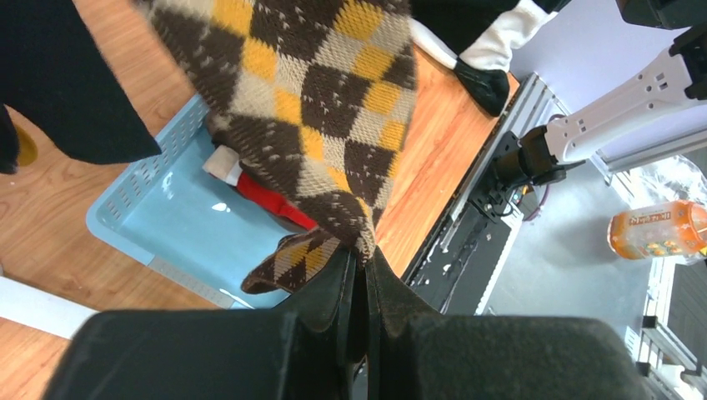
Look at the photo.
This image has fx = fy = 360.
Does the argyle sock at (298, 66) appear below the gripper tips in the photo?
No.

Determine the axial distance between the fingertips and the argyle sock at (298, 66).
Approximately 1.7 cm.

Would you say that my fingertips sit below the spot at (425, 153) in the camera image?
Yes.

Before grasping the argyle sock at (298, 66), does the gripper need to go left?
yes

